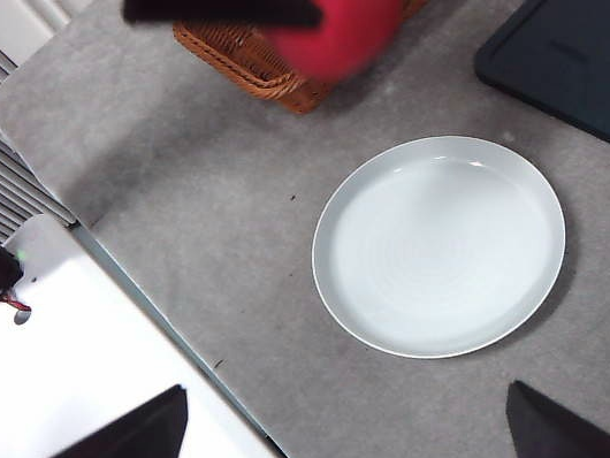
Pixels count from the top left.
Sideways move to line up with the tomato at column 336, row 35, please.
The TCP must translate sideways to align with the tomato at column 336, row 35, by 0.5 centimeters left.
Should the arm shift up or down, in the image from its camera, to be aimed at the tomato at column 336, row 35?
In the wrist camera frame, the gripper points at the tomato at column 336, row 35 by going up.
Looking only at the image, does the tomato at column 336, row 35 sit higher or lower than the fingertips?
The tomato at column 336, row 35 is higher in the image.
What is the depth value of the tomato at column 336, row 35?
In this image, the depth of the tomato at column 336, row 35 is roughly 22.9 centimeters.
